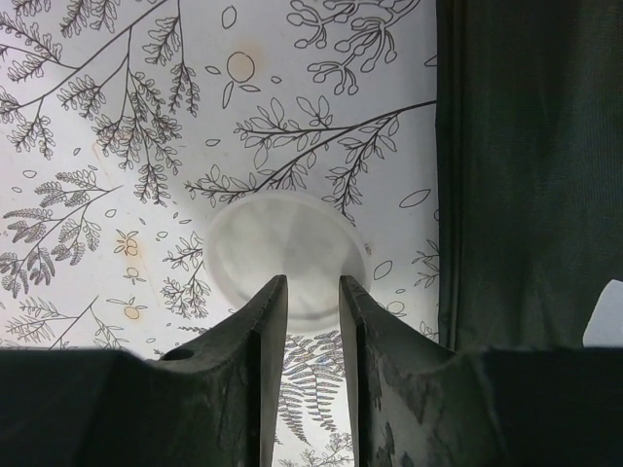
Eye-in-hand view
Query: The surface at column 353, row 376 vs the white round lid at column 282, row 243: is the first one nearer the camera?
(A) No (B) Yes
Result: B
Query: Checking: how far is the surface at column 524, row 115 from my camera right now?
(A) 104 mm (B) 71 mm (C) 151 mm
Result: A
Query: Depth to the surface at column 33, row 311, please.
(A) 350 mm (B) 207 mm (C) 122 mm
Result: B
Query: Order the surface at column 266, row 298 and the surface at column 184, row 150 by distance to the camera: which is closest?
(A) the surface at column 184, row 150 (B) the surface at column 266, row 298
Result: B
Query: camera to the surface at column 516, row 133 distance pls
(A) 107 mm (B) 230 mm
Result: A
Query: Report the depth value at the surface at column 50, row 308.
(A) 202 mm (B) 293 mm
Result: A
